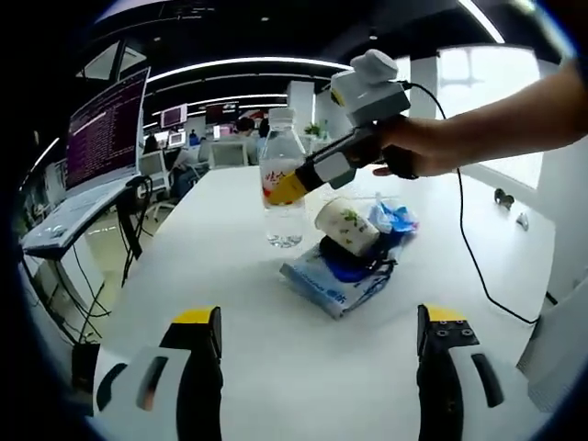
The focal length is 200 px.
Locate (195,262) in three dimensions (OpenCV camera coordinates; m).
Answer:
(-0.198, 0.059, 0.282)

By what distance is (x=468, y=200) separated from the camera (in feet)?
2.226

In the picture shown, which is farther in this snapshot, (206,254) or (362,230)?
(206,254)

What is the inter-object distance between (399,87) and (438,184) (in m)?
0.982

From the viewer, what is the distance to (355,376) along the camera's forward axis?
0.472 ft

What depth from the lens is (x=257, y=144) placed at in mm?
1935

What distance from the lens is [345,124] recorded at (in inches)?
184.68

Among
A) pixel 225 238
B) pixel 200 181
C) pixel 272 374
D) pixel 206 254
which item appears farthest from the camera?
pixel 200 181

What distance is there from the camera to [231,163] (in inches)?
77.25

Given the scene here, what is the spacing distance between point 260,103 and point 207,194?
6.098m

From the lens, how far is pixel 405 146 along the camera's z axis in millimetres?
165

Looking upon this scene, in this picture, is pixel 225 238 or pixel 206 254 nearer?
pixel 206 254

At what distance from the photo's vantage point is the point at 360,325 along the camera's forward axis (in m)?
0.200

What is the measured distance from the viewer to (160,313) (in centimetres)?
17.9

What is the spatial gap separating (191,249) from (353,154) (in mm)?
319

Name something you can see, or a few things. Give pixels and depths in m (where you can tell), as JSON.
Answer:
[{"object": "white table", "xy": [303, 367], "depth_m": 0.153}, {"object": "black cable", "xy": [475, 266]}, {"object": "monitor", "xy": [105, 130]}, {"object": "clear water bottle", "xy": [285, 224]}, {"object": "blue packet", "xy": [333, 283], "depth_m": 0.254}, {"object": "crumpled blue wrapper", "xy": [391, 218]}]

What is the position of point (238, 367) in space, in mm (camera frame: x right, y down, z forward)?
(-73, 138, 145)

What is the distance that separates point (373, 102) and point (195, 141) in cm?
585.9
